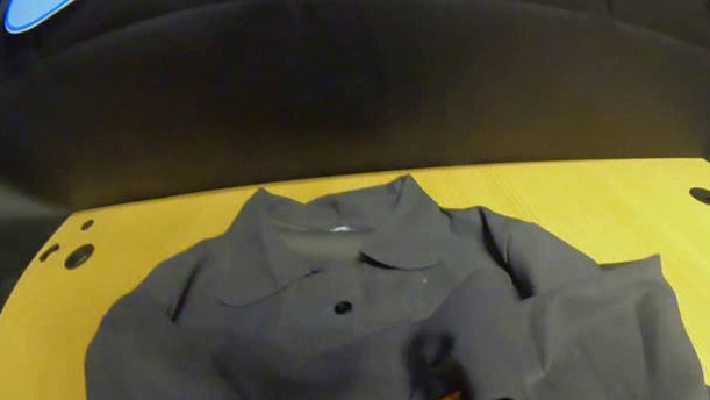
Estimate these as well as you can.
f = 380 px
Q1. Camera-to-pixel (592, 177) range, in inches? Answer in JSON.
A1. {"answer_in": 15.3}

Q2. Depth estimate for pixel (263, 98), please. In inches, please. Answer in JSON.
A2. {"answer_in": 15.2}

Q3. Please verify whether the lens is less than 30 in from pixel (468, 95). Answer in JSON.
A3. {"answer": true}

